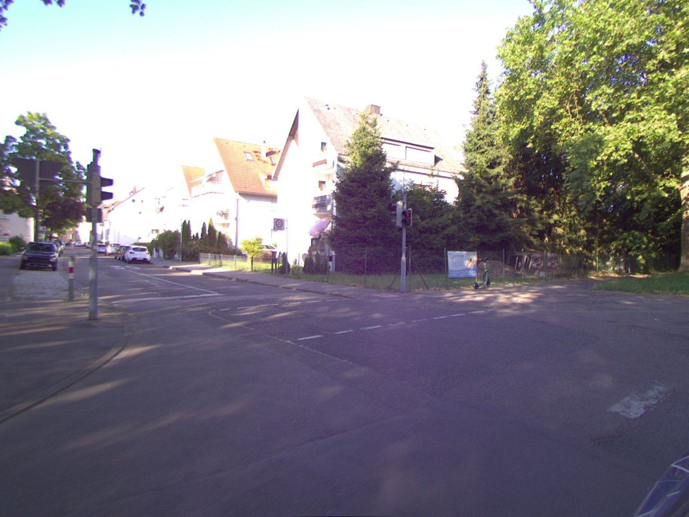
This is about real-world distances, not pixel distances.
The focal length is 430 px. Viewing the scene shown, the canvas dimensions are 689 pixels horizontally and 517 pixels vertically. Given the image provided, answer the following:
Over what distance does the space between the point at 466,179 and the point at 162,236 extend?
29.2m

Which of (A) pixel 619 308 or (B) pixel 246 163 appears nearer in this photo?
(A) pixel 619 308

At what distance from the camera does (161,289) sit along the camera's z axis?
1519 centimetres

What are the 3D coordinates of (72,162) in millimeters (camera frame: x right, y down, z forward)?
(-19390, -6608, 30339)

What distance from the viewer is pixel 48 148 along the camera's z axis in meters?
26.9

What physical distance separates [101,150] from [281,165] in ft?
88.7

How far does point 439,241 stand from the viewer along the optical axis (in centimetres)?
2612

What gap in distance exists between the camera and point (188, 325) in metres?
8.33

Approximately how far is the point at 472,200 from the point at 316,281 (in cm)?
1433

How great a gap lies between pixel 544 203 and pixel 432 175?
30.9ft

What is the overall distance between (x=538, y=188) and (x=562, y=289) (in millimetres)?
16854

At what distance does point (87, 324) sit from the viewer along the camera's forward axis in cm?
801

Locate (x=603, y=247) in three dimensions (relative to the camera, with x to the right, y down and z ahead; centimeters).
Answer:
(2013, -82, 3335)

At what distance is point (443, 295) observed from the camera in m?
13.6

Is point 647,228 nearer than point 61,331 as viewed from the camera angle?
No

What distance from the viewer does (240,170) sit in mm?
45258

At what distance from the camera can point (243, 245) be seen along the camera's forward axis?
32004 millimetres

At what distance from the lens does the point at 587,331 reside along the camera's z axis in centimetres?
767

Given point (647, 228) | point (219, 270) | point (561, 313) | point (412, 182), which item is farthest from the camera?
point (647, 228)

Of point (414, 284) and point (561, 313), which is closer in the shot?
point (561, 313)

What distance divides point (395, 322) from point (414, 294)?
535 centimetres

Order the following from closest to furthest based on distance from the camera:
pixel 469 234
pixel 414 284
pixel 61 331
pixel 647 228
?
1. pixel 61 331
2. pixel 414 284
3. pixel 469 234
4. pixel 647 228

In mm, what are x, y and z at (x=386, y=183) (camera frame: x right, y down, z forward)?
(2397, -4080, 24090)
